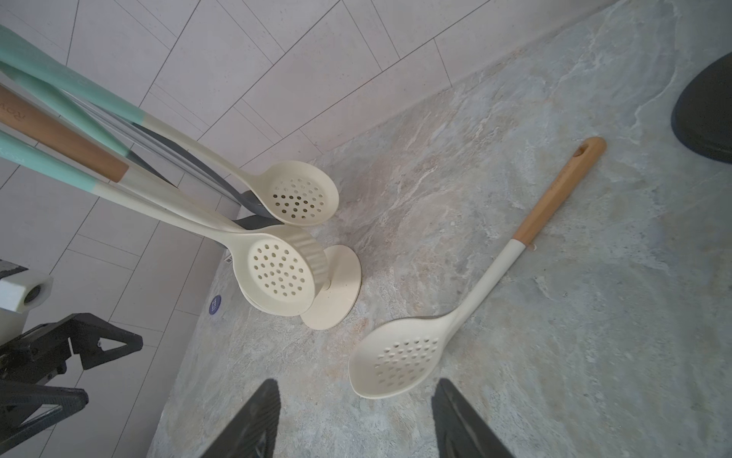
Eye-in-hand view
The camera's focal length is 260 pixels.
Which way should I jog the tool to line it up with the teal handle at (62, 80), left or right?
Relative to the gripper, the teal handle at (62, 80) is on the left.
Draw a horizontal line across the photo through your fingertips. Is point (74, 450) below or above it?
Point (74, 450) appears below the fingertips in the photo.
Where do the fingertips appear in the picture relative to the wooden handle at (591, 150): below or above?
The fingertips appear below the wooden handle at (591, 150) in the picture.
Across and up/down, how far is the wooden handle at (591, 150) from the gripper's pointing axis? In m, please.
Aligning the claw with the wooden handle at (591, 150) in the gripper frame takes 0.239m right and 0.050m up.
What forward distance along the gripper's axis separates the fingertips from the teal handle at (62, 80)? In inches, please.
The remaining forward travel before the fingers are even with the teal handle at (62, 80) is 6.8in.
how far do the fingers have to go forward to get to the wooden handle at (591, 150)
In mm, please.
Along the gripper's pointing direction, the wooden handle at (591, 150) lies ahead of the fingertips by 212mm.
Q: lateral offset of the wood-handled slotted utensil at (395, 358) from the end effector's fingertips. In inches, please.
Relative to the jaws, the side-to-side position of the wood-handled slotted utensil at (395, 358) is 1.8in right.
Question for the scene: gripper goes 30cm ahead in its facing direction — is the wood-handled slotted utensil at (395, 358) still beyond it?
Nope
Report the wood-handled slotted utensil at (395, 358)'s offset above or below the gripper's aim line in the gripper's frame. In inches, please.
In gripper coordinates, the vertical correction needed to align with the wood-handled slotted utensil at (395, 358) is 6.4in down.
